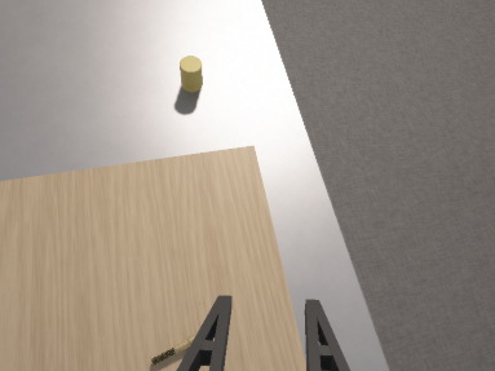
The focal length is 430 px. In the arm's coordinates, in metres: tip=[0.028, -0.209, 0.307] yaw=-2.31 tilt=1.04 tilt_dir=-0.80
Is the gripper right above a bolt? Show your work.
Bolt: at (173, 350)
Going straight down, the gripper lands at: (230, 357)
Gap right in the image: about -0.044 m
Gap up in the image: about 0.002 m
Image right, in the arm's axes = (cos(yaw), sin(yaw)) = (cos(-2.31), sin(-2.31)) = (-0.674, -0.739)
Image up, in the arm's axes = (-sin(yaw), cos(yaw)) = (0.739, -0.674)
Move = gap right * image right + gap up * image up = -0.044 * (-0.674, -0.739) + 0.002 * (0.739, -0.674) = (0.031, 0.031) m
Goal = tip + move = (0.028, -0.209) + (0.031, 0.031) = (0.059, -0.178) m
Distance to move = sqrt(0.031^2 + 0.031^2) = 0.044 m
Lined up (within 0.02 m)? 0.044 >= 0.02, so no
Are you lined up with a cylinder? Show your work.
Cylinder: at (191, 73)
Going straight down, the gripper lands at: (230, 357)
Gap right in the image: about -0.063 m
Gap up in the image: about 0.253 m
Image right, in the arm's axes = (cos(yaw), sin(yaw)) = (cos(-2.31), sin(-2.31)) = (-0.674, -0.739)
Image up, in the arm's axes = (-sin(yaw), cos(yaw)) = (0.739, -0.674)
Move = gap right * image right + gap up * image up = -0.063 * (-0.674, -0.739) + 0.253 * (0.739, -0.674) = (0.229, -0.124) m
Goal = tip + move = (0.028, -0.209) + (0.229, -0.124) = (0.257, -0.333) m
Distance to move = sqrt(0.229^2 + (-0.124)^2) = 0.260 m
Lined up (within 0.02 m)? 0.260 >= 0.02, so no
